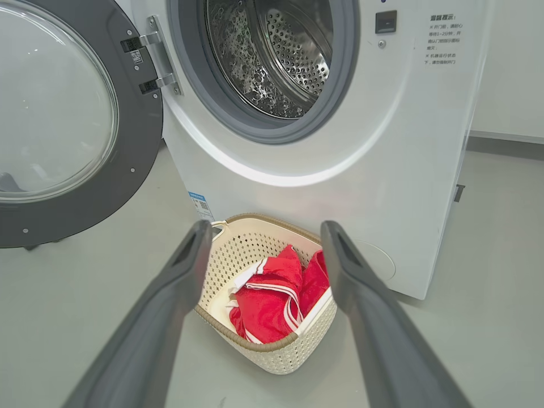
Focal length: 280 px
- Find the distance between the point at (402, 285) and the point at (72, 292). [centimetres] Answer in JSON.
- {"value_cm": 82.2}
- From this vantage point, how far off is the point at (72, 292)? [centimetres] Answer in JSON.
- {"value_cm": 71.6}
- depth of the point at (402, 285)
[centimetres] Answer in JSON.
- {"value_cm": 51.1}
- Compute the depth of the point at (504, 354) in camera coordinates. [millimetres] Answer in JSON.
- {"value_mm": 429}
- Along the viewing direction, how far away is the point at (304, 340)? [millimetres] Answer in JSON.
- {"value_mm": 407}
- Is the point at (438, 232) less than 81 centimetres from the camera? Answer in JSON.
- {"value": true}
